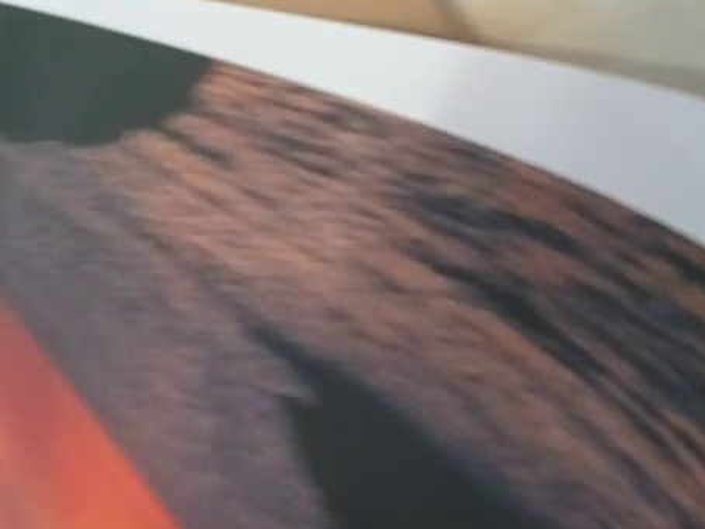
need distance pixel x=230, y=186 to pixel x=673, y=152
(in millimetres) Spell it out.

one hundred twenty-two millimetres

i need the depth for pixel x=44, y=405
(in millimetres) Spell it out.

three hundred three millimetres

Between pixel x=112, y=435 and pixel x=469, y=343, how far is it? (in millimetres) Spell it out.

one hundred fifty-five millimetres

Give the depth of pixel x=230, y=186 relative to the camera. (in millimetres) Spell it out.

two hundred nine millimetres

